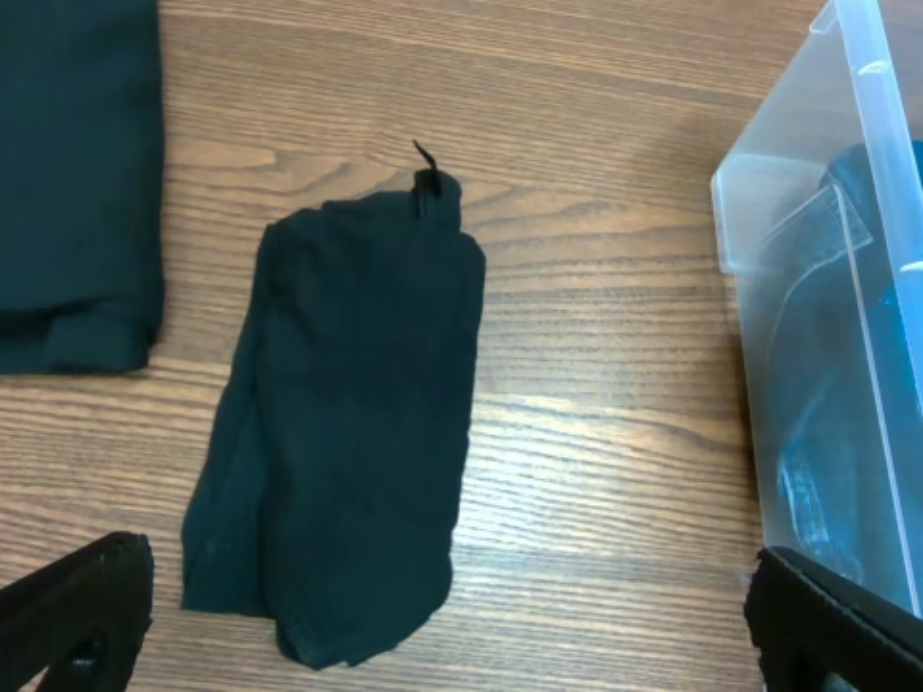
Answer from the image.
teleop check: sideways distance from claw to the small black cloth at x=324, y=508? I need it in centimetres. Left: 4.8 cm
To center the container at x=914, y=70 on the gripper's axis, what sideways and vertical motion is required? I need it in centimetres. Right: 21.7 cm, then up: 6.2 cm
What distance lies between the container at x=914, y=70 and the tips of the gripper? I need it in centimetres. Approx. 33.3 cm
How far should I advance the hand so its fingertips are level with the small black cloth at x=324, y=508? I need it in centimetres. Approx. 12.0 cm
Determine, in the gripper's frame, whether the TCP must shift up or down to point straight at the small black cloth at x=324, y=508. Down
